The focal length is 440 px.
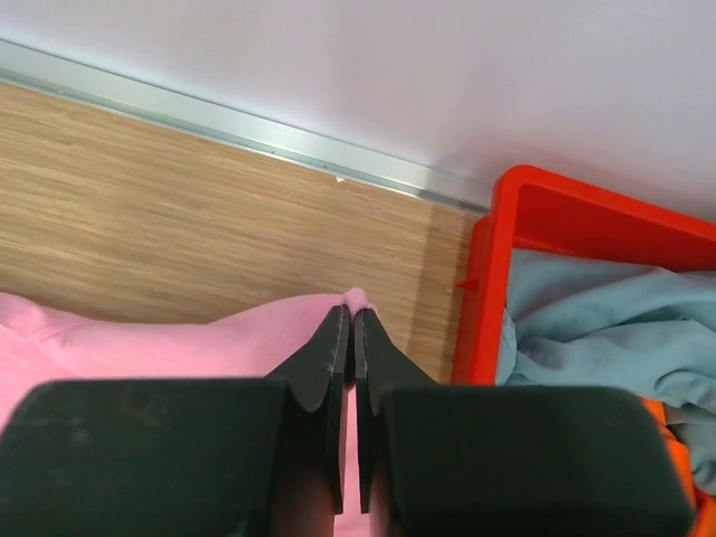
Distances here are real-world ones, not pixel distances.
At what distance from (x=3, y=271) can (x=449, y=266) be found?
1.006ft

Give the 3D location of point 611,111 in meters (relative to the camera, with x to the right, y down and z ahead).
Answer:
(0.154, -0.096, 0.266)

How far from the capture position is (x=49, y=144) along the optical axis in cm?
30.0

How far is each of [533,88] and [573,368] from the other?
0.169 metres

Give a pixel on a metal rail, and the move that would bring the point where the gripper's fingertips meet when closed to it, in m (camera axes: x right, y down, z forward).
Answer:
(225, 118), offset (-0.101, -0.134, 0.187)

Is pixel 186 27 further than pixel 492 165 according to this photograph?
No

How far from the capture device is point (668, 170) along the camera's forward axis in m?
0.313

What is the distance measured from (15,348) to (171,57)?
0.215m

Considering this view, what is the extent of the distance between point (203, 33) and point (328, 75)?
0.081 metres

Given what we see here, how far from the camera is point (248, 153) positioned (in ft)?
1.080

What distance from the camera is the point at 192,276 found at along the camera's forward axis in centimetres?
30.3

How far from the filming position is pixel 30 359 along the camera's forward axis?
269 millimetres

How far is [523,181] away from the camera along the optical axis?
0.285 metres

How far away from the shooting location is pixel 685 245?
1.049ft

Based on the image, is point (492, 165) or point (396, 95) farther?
point (492, 165)

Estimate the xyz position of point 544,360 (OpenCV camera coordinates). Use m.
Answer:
(0.112, 0.057, 0.265)

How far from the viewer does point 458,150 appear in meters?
0.342
